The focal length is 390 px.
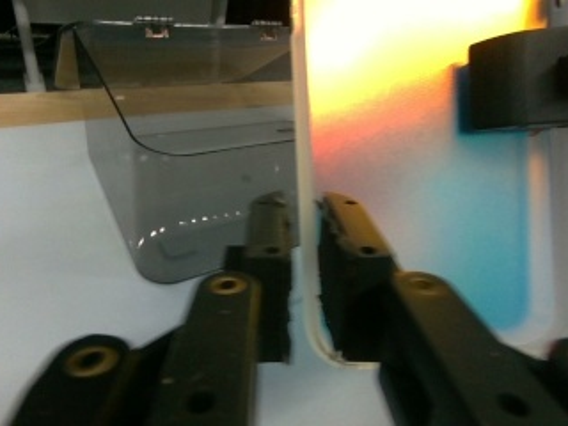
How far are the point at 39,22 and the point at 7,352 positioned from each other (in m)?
1.591

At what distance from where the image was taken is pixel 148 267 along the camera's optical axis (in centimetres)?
22.6

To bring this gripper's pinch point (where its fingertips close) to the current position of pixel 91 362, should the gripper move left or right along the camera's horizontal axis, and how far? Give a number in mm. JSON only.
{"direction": "left", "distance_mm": 33}

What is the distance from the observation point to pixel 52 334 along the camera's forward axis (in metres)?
0.197

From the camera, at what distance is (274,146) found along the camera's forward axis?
0.199 metres

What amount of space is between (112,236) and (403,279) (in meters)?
0.228

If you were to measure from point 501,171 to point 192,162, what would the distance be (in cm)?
12.6

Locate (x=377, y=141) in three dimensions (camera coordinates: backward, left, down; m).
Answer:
(-0.119, -0.028, -0.022)

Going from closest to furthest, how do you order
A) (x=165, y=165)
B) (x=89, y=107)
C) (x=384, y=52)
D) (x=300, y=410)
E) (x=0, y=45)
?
1. (x=384, y=52)
2. (x=165, y=165)
3. (x=300, y=410)
4. (x=89, y=107)
5. (x=0, y=45)

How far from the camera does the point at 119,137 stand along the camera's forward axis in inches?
7.56

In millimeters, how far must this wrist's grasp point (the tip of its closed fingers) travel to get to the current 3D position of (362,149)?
33

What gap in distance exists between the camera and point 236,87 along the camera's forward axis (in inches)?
15.48

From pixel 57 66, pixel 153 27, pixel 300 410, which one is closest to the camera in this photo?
pixel 300 410

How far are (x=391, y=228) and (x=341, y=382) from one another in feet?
0.428

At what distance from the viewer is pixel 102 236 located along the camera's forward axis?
9.91 inches

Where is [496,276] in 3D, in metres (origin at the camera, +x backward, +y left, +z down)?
(-0.141, -0.076, 0.023)

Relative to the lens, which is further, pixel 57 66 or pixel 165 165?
pixel 57 66

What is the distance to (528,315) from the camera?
148 mm

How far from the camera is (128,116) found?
0.361m

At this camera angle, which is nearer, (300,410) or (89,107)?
(300,410)

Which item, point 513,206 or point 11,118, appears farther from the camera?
point 11,118

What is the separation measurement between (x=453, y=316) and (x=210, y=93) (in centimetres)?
36.4

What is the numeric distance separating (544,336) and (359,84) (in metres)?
0.117

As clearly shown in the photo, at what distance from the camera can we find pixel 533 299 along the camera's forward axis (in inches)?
5.73

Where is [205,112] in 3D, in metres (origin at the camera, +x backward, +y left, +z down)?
(-0.399, 0.083, -0.105)

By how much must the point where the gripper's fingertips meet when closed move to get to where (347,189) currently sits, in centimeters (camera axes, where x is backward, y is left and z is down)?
(-0.5, -1.5, -1.5)

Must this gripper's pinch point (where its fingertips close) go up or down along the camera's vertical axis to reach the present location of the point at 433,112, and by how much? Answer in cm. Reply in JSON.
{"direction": "up", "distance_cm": 3.9}
